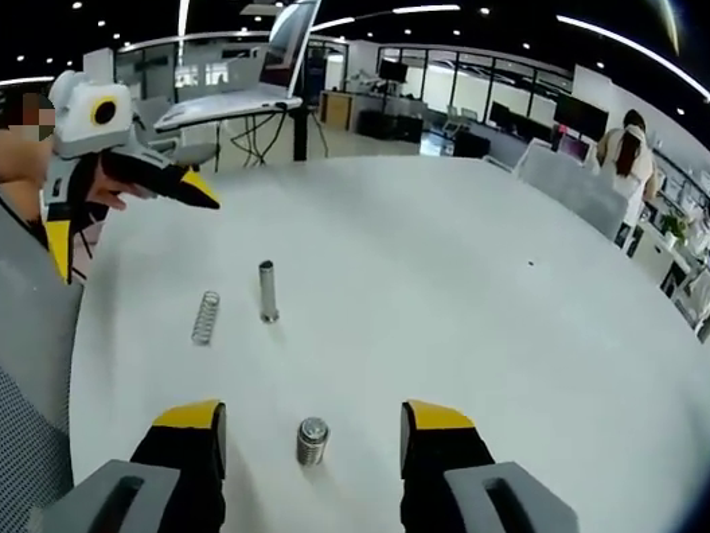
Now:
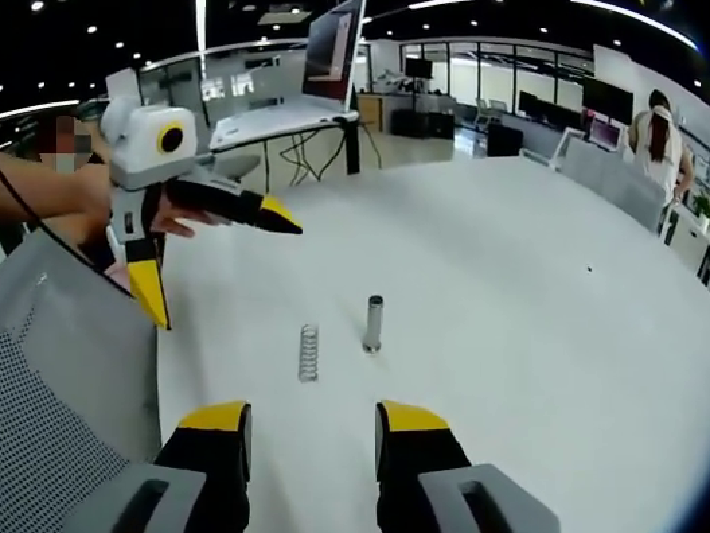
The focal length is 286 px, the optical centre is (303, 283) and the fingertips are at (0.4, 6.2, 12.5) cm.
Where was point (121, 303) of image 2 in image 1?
[45, 261]
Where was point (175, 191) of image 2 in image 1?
[108, 163]
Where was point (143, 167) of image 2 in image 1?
[77, 137]
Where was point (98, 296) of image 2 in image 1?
[31, 257]
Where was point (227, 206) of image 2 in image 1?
[153, 179]
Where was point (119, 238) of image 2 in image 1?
[45, 201]
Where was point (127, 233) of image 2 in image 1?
[52, 196]
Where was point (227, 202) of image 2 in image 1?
[153, 175]
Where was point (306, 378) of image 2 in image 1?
[198, 342]
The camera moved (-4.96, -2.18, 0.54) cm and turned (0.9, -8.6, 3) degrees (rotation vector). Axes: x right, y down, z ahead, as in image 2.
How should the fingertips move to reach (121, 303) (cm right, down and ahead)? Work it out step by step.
Match in image 1: (45, 261)
Lens distortion: too large to triangulate
Estimated depth ≈ 27.0 cm
Right of the camera ≈ -20.2 cm
Down from the camera ≈ 2.3 cm
From the fingertips = (right, down, depth) − fingertips = (-20.2, 2.3, 27.0) − (0.4, 6.2, 12.5) = (-20.6, -3.9, 14.5) cm
Would closing now pinch that exact spot? no
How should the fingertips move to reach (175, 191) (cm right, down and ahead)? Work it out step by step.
Match in image 1: (108, 163)
Lens distortion: too large to triangulate
Estimated depth ≈ 24.4 cm
Right of the camera ≈ -12.3 cm
Down from the camera ≈ -8.7 cm
From the fingertips = (right, down, depth) − fingertips = (-12.3, -8.7, 24.4) − (0.4, 6.2, 12.5) = (-12.7, -14.9, 11.9) cm
Would closing now pinch that exact spot? no
